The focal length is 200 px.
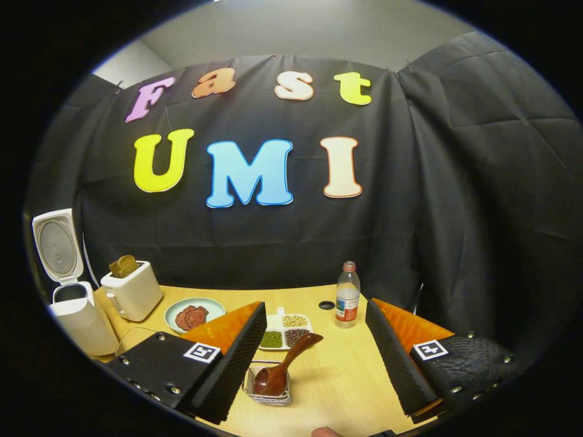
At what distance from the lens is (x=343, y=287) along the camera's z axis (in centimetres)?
43.6

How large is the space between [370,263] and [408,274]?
18.7 cm

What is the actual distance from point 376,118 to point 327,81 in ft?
1.131

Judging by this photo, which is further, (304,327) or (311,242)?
(311,242)

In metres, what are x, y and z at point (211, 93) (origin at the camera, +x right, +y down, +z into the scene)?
(-0.412, -0.682, 0.699)

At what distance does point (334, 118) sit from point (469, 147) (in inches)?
23.65

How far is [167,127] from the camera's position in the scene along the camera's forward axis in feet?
2.257

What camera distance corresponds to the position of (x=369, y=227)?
2.627 ft

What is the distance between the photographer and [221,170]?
74.1 cm

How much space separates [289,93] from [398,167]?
25.49 inches

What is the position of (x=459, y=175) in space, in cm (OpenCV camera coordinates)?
(62.2, -19.1, 51.0)

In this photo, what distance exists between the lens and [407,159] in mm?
724

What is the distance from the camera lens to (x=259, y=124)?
0.744 metres

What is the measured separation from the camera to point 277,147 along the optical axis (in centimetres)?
75.2

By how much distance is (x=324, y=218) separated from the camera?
781 millimetres

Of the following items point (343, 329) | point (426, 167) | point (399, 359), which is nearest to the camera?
point (399, 359)

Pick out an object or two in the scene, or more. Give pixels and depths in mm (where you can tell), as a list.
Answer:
- wooden spoon [285, 366]
- toaster [132, 294]
- chopstick holder [274, 400]
- tabletop [344, 376]
- bottle [347, 294]: 429 mm
- divided tray [283, 330]: 444 mm

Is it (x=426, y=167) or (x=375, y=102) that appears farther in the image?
(x=375, y=102)
